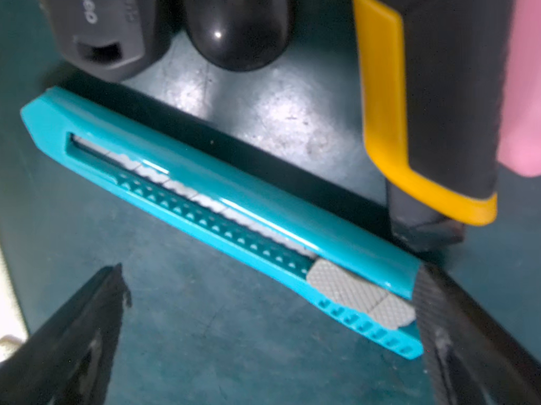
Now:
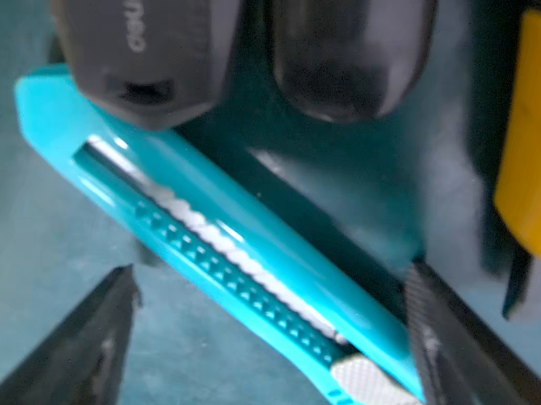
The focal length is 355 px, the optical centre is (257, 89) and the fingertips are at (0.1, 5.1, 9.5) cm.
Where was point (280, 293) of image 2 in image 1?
[248, 224]
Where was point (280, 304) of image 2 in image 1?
[251, 232]
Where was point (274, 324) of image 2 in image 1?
[248, 249]
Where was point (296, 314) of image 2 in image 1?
[268, 239]
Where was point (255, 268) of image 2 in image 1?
[220, 206]
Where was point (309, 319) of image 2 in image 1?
[281, 242]
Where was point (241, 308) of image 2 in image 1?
[217, 240]
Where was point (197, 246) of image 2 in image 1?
[170, 197]
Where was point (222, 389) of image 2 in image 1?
[215, 324]
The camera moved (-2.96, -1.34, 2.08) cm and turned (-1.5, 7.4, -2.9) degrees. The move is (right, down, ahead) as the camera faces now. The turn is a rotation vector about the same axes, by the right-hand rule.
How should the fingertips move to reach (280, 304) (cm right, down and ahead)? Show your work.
Same point in image 1: (251, 232)
Lens distortion: small
Corrected for the turn = (251, 232) rotated by (1.5, -7.4, 2.9) degrees = (198, 221)
Shift in y = 221 - 304 = -83 px
Pixels from centre = 221 - 89 = 132 px
Depth = (focal length × move down - pixels from centre × move ahead) / shift = (355 × (-1.34) - 132 × 2.08) / (-83) = (-475.7 - 274.56) / (-83) = -750.26 / (-83) = 9.0 cm
Right of the camera ≈ 0.6 cm
Down from the camera ≈ 5.1 cm
Offset = (right, down, depth) - fingertips = (0.6, 5.1, 9.0) - (0.1, 5.1, 9.5) = (0.5, 0.0, -0.5) cm
Would the fingertips close on that exact spot? yes
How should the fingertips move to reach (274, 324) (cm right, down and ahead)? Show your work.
Same point in image 1: (248, 249)
Lens distortion: small
Corrected for the turn = (248, 249) rotated by (1.5, -7.4, 2.9) degrees = (194, 238)
Shift in y = 238 - 324 = -86 px
Pixels from centre = 238 - 89 = 149 px
Depth = (focal length × move down - pixels from centre × move ahead) / shift = (355 × (-1.34) - 149 × 2.08) / (-86) = (-475.7 - 309.92) / (-86) = -785.62 / (-86) = 9.1 cm
Right of the camera ≈ 0.5 cm
Down from the camera ≈ 5.7 cm
Offset = (right, down, depth) - fingertips = (0.5, 5.7, 9.1) - (0.1, 5.1, 9.5) = (0.4, 0.6, -0.4) cm
Would the fingertips close on that exact spot? yes
